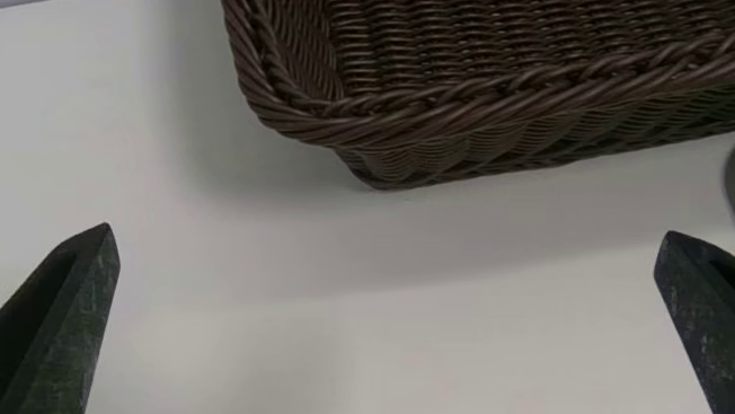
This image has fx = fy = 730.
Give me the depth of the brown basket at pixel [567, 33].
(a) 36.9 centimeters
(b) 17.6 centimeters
a
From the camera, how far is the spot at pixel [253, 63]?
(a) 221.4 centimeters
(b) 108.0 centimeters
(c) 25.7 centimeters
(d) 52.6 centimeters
c
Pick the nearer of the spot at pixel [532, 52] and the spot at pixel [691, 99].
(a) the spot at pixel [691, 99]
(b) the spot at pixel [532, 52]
a
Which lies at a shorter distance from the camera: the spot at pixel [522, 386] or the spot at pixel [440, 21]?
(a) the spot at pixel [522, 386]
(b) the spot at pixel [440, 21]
a
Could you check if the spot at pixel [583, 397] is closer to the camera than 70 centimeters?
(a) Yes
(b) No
a
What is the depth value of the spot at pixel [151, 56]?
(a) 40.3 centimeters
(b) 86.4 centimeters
a
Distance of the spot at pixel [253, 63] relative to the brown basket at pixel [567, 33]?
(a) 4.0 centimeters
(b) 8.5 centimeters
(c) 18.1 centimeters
c
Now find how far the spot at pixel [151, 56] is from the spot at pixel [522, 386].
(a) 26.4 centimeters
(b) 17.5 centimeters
a
